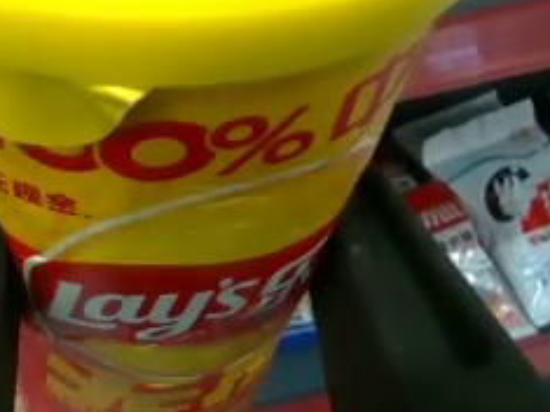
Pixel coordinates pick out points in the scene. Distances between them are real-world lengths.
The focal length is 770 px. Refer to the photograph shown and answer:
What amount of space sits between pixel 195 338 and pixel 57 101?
4.6 centimetres

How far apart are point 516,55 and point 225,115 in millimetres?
394

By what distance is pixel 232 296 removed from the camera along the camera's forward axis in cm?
9.0

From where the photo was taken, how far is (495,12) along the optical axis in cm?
41.7

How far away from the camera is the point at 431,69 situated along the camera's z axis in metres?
0.417

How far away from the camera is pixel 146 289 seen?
0.277ft

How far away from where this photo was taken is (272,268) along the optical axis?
0.089m

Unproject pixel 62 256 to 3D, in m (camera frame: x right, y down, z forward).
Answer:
(-0.023, 0.006, 0.080)

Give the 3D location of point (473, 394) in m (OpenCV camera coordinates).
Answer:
(0.018, 0.018, 0.081)

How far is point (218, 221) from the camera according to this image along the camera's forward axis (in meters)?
0.075

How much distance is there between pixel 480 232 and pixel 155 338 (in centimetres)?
76.3

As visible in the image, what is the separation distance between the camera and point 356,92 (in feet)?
0.219

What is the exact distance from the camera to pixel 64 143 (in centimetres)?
6.2

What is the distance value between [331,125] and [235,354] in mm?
47

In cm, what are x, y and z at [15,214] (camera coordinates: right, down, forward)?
(-2.7, 0.1, 7.8)

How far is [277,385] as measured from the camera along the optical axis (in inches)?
28.68

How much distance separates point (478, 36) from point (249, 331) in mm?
349
